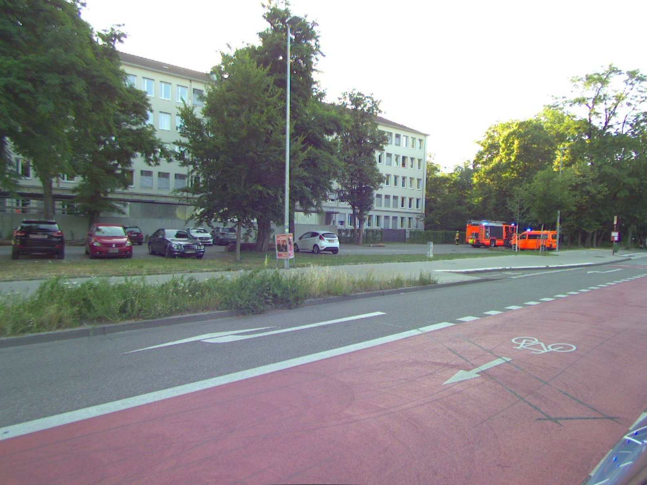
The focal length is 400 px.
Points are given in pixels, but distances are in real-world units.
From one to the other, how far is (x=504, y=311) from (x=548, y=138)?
191ft

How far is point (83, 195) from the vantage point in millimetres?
28183

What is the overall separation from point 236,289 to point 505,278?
11065mm

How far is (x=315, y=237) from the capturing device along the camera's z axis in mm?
25789

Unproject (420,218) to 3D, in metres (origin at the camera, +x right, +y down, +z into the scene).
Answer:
(16.38, -4.03, 68.37)

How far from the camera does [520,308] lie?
8.66 m

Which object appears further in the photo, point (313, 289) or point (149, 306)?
point (313, 289)

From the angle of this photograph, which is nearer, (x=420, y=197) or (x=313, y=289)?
(x=313, y=289)

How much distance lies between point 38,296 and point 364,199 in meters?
38.8

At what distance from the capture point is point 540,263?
21551 millimetres

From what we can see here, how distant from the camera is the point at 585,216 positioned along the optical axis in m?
48.0

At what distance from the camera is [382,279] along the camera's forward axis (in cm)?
1146

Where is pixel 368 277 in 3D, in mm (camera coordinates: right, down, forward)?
(1257, 953, 11359)

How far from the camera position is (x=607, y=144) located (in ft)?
163

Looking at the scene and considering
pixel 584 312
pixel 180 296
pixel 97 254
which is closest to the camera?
pixel 180 296

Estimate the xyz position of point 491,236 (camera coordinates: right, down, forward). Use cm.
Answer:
(1976, -69, 4784)

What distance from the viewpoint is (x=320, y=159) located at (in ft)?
73.6

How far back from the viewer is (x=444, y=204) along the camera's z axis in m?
62.1

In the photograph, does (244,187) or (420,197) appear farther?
(420,197)

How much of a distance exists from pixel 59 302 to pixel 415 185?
64364 millimetres

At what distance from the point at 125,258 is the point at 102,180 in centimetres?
1474

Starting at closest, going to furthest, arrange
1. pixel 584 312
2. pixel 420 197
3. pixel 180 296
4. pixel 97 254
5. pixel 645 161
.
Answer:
pixel 180 296 → pixel 584 312 → pixel 97 254 → pixel 645 161 → pixel 420 197

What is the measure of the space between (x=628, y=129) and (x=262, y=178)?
51068mm
